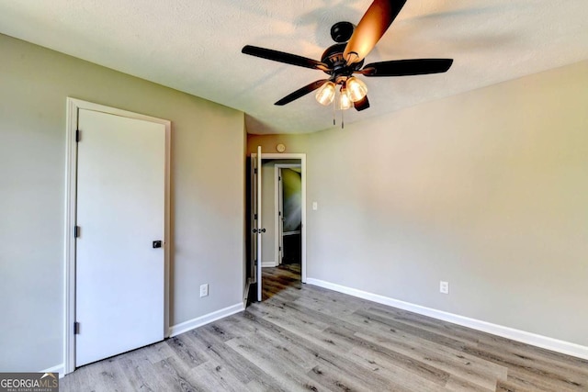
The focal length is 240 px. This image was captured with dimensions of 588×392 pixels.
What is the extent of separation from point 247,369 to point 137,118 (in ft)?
7.48

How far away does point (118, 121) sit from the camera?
6.62 ft

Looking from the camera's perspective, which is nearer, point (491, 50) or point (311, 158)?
point (491, 50)

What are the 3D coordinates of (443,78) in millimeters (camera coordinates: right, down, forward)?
(1343, -1058, 2182)

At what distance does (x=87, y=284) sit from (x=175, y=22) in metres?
2.00

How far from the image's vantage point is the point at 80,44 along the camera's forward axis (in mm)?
1709

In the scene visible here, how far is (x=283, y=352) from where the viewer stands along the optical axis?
209 cm

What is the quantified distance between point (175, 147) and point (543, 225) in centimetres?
343

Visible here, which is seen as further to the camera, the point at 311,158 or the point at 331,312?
the point at 311,158

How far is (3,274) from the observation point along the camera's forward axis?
159cm

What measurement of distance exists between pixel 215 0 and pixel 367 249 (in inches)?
116

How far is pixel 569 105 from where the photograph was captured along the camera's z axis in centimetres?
200

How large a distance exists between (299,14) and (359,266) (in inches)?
114

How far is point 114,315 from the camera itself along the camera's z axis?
1.99 meters

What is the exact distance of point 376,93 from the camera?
8.09 feet

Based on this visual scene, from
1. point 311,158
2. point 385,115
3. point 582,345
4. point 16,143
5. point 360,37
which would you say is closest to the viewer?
point 360,37

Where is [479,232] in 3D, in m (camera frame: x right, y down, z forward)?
(1.83, 0.36, 2.40)

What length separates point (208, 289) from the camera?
2.62 metres

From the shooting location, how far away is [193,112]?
254 centimetres

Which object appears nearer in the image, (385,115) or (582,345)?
(582,345)

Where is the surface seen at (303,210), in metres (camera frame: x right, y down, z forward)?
(0.16, 0.24, 3.92)

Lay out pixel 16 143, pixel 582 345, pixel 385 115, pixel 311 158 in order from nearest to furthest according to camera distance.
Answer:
pixel 16 143 → pixel 582 345 → pixel 385 115 → pixel 311 158

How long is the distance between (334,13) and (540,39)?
1.48 m
